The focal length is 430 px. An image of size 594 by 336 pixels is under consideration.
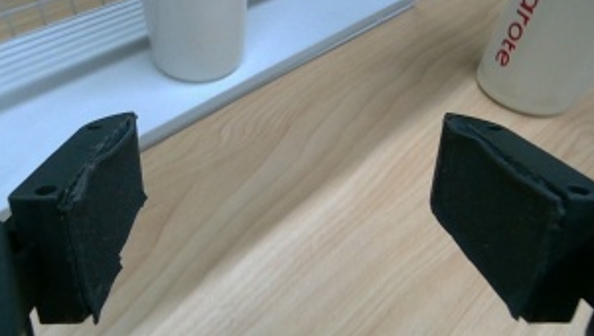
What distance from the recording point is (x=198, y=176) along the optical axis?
25.1 centimetres

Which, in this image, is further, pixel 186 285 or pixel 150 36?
pixel 150 36

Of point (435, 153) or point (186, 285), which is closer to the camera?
point (186, 285)

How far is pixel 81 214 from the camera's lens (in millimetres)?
71

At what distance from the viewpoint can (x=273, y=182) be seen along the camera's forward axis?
0.837ft

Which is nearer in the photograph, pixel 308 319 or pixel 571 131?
pixel 308 319

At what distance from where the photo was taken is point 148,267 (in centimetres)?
21.0

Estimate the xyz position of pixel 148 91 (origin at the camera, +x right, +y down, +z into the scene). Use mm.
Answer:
(-98, -50, 273)

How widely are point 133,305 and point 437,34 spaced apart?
1.092 feet

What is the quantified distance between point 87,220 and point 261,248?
15.6cm

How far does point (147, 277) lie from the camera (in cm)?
20.6

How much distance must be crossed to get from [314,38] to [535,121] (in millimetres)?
172

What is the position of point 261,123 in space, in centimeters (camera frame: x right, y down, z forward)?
(-2.5, -3.0, 28.8)

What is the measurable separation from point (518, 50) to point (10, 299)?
0.321 meters

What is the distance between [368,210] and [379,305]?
0.056 metres

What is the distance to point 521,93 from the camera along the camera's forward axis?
0.312 metres

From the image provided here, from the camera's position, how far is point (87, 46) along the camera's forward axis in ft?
0.981

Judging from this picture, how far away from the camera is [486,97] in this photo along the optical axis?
0.333 metres

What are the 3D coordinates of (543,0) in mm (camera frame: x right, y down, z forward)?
(149, -102, 270)

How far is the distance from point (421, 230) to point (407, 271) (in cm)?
2.9

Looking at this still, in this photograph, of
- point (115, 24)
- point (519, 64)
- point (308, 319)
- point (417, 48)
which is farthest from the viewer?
point (417, 48)

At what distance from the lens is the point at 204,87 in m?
0.281

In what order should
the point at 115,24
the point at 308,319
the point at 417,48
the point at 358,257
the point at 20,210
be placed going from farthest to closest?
the point at 417,48
the point at 115,24
the point at 358,257
the point at 308,319
the point at 20,210
